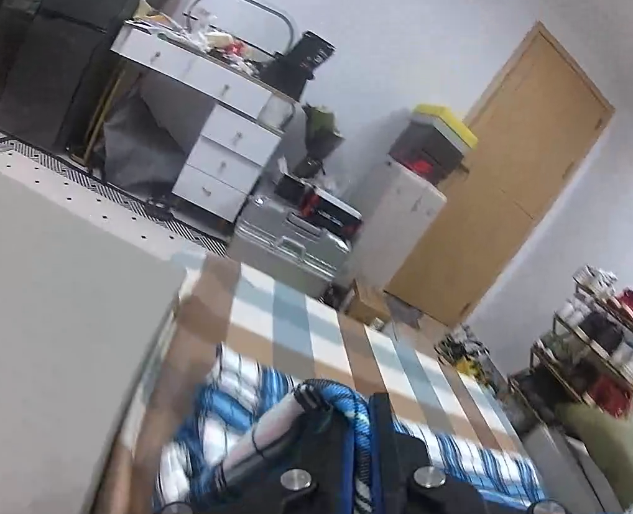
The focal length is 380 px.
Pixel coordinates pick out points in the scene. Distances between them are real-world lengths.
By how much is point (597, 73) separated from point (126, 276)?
2851mm

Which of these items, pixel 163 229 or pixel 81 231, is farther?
pixel 163 229

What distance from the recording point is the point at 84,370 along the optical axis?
19.9 cm

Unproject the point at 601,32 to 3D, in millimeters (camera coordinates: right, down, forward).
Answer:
(1796, -1610, 1688)

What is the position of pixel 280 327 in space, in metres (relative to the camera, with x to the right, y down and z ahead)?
(-0.045, 0.087, 0.473)

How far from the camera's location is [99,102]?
150.5cm

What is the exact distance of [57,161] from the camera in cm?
144.5

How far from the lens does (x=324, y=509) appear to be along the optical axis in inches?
2.63

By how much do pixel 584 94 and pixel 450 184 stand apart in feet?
3.901

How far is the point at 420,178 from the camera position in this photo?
1618mm

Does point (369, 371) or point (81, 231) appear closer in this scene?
point (81, 231)

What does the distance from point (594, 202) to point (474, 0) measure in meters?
1.442

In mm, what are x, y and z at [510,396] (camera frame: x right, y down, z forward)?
(965, 682, 1640)

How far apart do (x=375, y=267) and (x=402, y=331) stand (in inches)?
17.05

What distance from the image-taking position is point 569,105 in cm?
193.2

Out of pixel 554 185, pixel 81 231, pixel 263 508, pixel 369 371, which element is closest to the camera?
pixel 263 508

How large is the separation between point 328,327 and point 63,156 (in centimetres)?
167.8

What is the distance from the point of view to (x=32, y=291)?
8.71 inches

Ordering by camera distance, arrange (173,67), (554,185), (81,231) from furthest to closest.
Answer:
(554,185) → (173,67) → (81,231)

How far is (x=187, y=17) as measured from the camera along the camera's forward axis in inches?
55.13

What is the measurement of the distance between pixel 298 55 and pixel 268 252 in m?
0.849

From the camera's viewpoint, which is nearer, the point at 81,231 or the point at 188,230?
the point at 81,231

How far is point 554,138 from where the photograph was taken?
201.5cm
